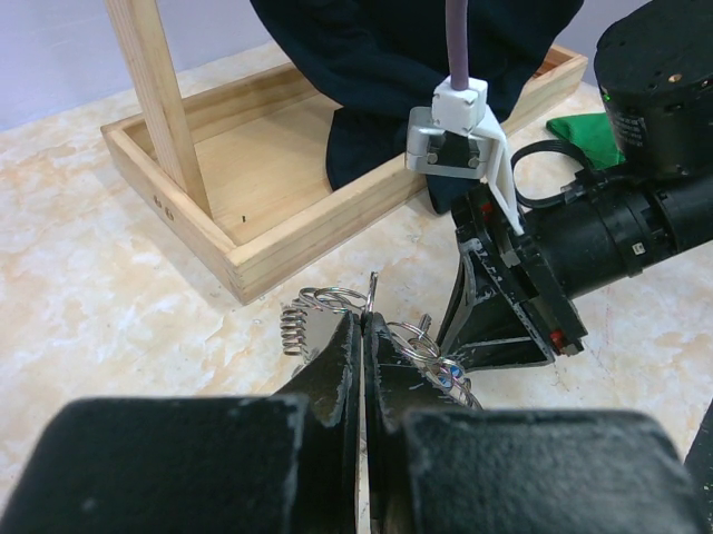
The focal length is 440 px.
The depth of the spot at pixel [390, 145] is 45.6 centimetres.
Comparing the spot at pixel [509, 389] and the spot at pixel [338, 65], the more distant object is the spot at pixel [338, 65].
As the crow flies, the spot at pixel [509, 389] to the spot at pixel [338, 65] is 33.8 centimetres.
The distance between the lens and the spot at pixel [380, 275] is 38.7 centimetres.
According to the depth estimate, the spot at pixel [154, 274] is 37.4 centimetres from the camera.
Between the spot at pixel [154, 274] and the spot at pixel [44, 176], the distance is 19.6 centimetres.
